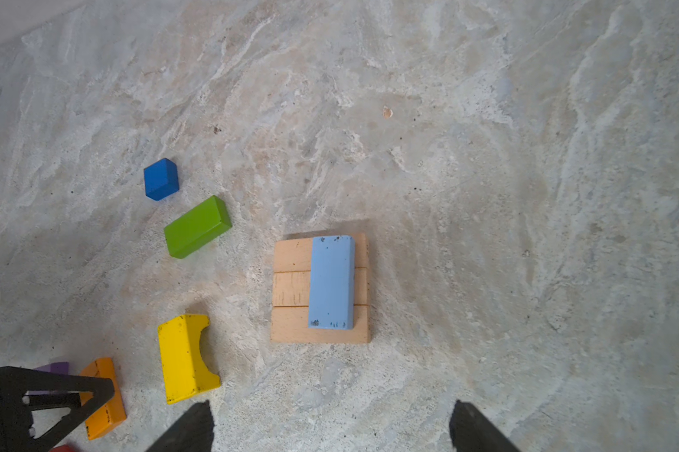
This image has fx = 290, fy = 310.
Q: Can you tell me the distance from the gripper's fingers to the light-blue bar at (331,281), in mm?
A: 111 millimetres
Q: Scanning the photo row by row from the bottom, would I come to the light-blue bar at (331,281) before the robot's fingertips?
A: no
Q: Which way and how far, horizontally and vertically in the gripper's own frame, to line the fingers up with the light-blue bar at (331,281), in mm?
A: 2 millimetres to the right, then 20 millimetres down
